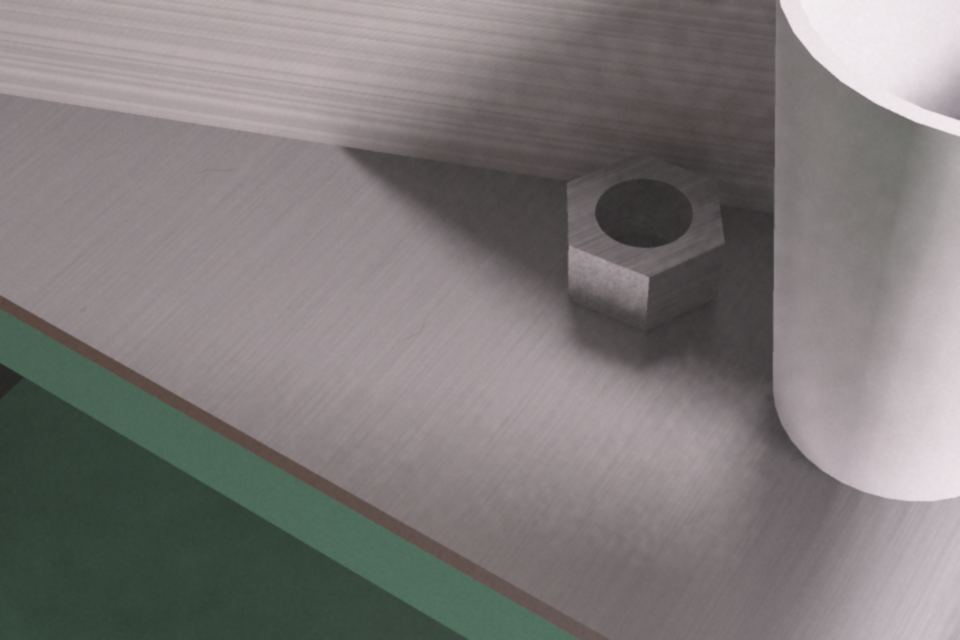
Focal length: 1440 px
(1) how far past the point at (886, 630) is the point at (475, 159), depth-wise
In inches, please.
Solution: Depth difference is 3.2 inches.
(2) Please report the distance between the lens and the point at (952, 421). In inches, please.
Solution: Maybe 9.9 inches.
(3) What's the camera's distance to the point at (68, 66)? In inches, please.
Solution: Close to 13.8 inches.
(4) What is the distance between the camera and the point at (828, 103)? In inches, please.
Solution: About 8.3 inches from the camera.
